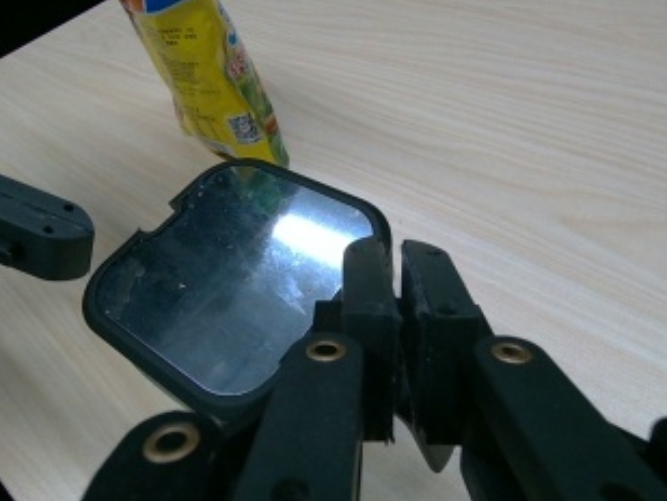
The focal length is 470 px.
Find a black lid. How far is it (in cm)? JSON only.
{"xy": [227, 290], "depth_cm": 12.0}
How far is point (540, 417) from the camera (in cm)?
5.7
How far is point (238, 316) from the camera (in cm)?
11.1
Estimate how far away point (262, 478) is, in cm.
4.8
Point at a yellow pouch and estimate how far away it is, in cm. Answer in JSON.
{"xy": [201, 63], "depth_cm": 22.1}
